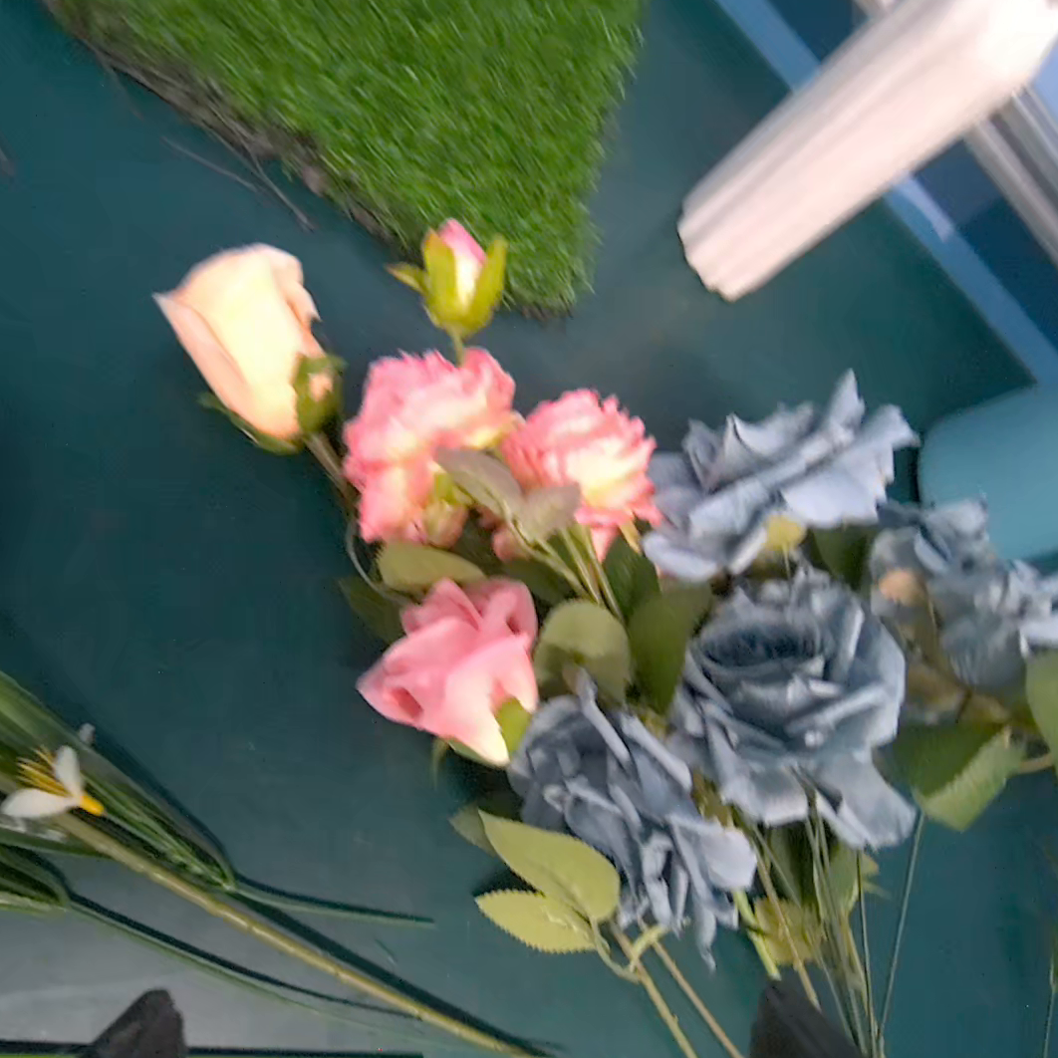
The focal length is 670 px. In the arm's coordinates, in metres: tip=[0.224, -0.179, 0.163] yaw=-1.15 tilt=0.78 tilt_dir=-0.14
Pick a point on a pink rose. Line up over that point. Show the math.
Pink rose: pixel (441, 684)
Spot straight below the gripper: (255, 847)
Offset right in the image ≈ 0.044 m
Offset up in the image ≈ 0.048 m
Image right, in the arm's axes = (cos(yaw), sin(yaw)) = (cos(-1.15), sin(-1.15)) = (0.408, -0.913)
Image up, in the arm's axes = (-sin(yaw), cos(yaw)) = (0.913, 0.408)
Move = offset right × image right + offset up × image up = 0.044 × (0.408, -0.913) + 0.048 × (0.913, 0.408) = (0.062, -0.021) m
New position = tip + move = (0.224, -0.179) + (0.062, -0.021) = (0.286, -0.200) m
Length of the move = √(0.062² + (-0.021)²) = 0.065 m
Lined up before the move (within 0.02 m)? 0.065 ≥ 0.02, so no
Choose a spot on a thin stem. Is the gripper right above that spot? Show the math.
Thin stem: pixel (648, 983)
Spot straight below the gripper: (255, 847)
Offset right in the image ≈ 0.158 m
Offset up in the image ≈ -0.060 m
Image right, in the arm's axes = (cos(yaw), sin(yaw)) = (cos(-1.15), sin(-1.15)) = (0.408, -0.913)
Image up, in the arm's axes = (-sin(yaw), cos(yaw)) = (0.913, 0.408)
Move = offset right × image right + offset up × image up = 0.158 × (0.408, -0.913) + (-0.060) × (0.913, 0.408) = (0.010, -0.169) m
New position = tip + move = (0.224, -0.179) + (0.010, -0.169) = (0.234, -0.348) m
Length of the move = √(0.010² + (-0.169)²) = 0.169 m
Lined up (within 0.02 m)? 0.169 ≥ 0.02, so no
